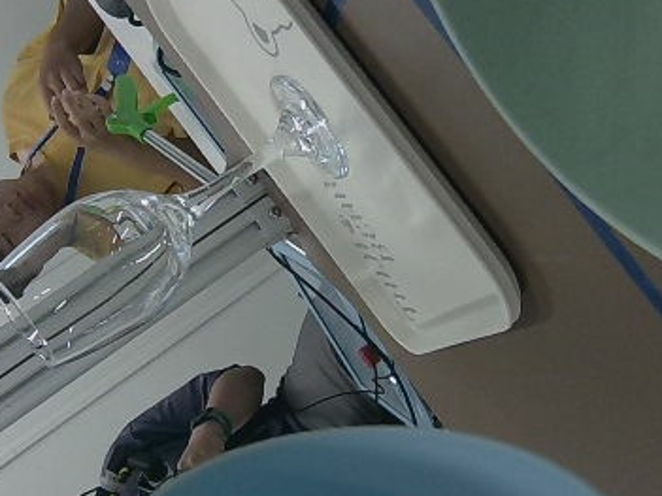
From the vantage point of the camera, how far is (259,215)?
2.234ft

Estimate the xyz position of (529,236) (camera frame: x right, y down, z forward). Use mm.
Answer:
(81, -5, 364)

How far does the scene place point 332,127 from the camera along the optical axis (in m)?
0.478

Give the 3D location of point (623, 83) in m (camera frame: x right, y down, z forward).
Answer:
(0.063, -0.036, 0.192)

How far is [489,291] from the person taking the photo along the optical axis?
16.92 inches

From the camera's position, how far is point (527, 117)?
0.652 feet

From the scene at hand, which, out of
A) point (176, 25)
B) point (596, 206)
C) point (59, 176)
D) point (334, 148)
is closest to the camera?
point (596, 206)

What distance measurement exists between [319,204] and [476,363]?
0.505 ft

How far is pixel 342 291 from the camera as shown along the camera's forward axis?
0.694m

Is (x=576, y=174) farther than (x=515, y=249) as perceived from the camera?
No

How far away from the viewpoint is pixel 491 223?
0.386 m

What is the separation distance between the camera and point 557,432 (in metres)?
0.481

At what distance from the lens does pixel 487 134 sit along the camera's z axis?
340mm

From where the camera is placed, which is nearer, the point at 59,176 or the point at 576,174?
the point at 576,174

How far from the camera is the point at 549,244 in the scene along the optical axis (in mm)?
352

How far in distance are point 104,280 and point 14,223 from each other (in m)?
1.283

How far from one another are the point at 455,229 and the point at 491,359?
0.135m

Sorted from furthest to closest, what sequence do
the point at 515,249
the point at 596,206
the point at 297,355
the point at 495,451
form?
the point at 297,355 > the point at 515,249 > the point at 495,451 > the point at 596,206

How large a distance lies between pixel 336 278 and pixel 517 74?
0.491 m

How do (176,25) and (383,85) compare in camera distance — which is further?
(176,25)

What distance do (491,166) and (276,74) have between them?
0.630 feet

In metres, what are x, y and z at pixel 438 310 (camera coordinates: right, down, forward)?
(0.063, 0.037, 0.519)

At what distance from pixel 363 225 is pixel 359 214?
0.012 m
